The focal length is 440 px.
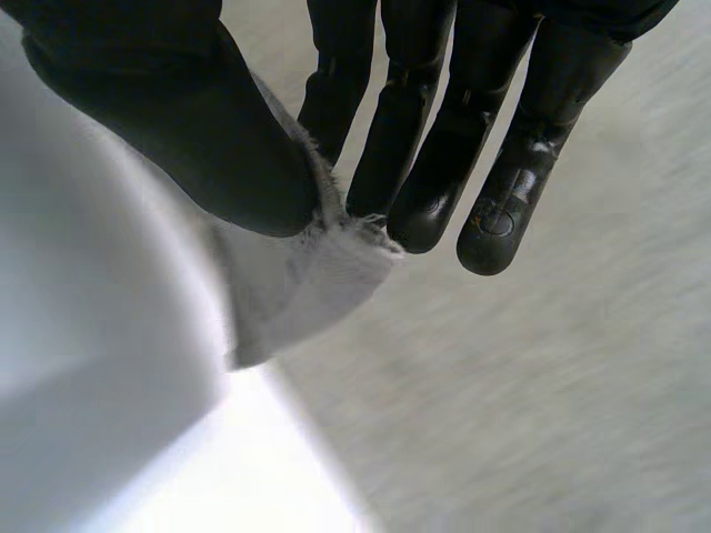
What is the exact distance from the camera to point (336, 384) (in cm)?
63.2

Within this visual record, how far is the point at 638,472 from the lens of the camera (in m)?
0.57

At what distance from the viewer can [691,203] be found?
544 mm

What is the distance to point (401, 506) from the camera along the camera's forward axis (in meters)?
0.63

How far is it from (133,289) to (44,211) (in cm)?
11.9

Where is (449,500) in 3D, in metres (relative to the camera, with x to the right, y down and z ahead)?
(0.138, 0.335, 0.614)

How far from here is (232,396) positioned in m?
0.53

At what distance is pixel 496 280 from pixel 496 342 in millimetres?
85

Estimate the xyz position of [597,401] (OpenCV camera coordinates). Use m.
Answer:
(0.325, 0.184, 0.575)

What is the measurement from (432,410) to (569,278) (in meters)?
0.26

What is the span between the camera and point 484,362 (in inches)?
23.44

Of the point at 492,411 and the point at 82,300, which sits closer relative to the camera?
the point at 82,300

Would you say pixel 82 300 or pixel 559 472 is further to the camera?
pixel 559 472

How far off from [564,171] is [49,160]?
0.63 metres

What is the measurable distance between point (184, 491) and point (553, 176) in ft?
1.80

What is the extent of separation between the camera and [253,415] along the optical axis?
0.54 m

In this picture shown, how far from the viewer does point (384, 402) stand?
24.47 inches

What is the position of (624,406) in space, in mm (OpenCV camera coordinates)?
(359, 190, 570)

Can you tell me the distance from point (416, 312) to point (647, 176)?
0.34 meters

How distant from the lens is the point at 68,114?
0.58 meters
